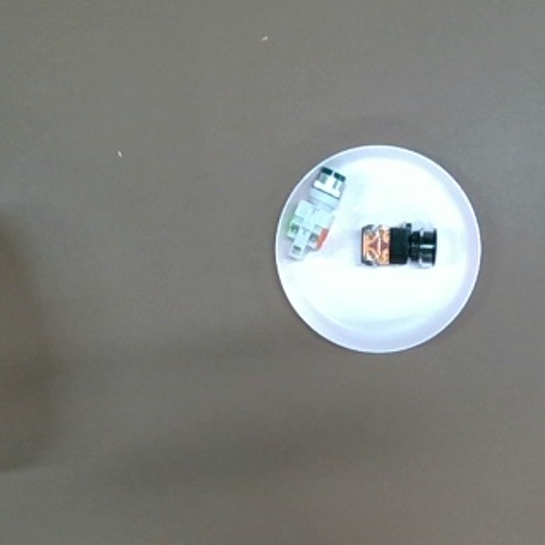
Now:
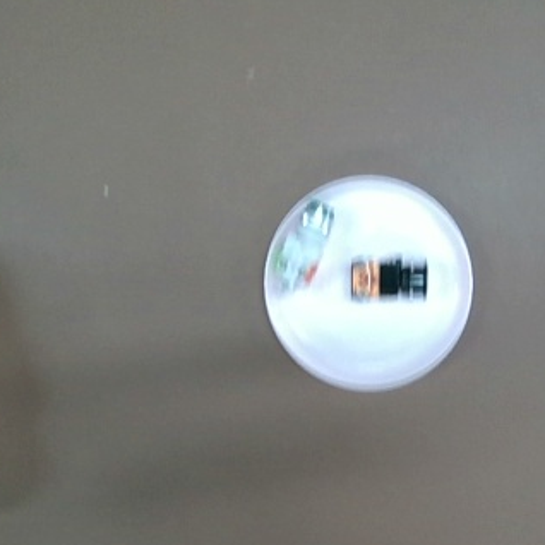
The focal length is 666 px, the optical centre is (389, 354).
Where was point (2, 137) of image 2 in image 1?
[17, 99]
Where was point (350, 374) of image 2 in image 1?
[359, 337]
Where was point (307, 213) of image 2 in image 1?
[319, 179]
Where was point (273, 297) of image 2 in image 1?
[284, 260]
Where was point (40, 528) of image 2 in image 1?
[51, 488]
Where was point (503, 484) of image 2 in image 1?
[506, 449]
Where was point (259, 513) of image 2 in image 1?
[267, 475]
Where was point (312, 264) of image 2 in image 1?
[323, 229]
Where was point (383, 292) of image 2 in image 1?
[392, 257]
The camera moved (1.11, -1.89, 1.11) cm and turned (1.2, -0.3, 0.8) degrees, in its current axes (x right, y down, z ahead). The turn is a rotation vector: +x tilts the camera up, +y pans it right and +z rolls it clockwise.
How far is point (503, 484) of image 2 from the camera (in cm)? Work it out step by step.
In image 1: (506, 449)
Lens distortion: small
Corrected for the turn = (506, 449) rotated by (-1.2, 0.3, -0.8) degrees = (511, 462)
Disparity in y = 462 - 484 = -22 px
Pixels from centre = 462 - 354 = 108 px
Depth = (focal length × move down - pixels from centre × move ahead) / disparity = (666 × (-1.89) - 108 × 1.11) / (-22) = (-1258.74 - 119.88) / (-22) = -1378.62 / (-22) = 62.7 cm
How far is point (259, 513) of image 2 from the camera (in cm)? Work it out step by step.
In image 1: (267, 475)
Lens distortion: small
Corrected for the turn = (267, 475) rotated by (-1.2, 0.3, -0.8) degrees = (272, 491)
Disparity in y = 491 - 513 = -22 px
Pixels from centre = 491 - 354 = 137 px
Depth = (focal length × move down - pixels from centre × move ahead) / disparity = (666 × (-1.89) - 137 × 1.11) / (-22) = (-1258.74 - 152.07) / (-22) = -1410.81 / (-22) = 64.1 cm
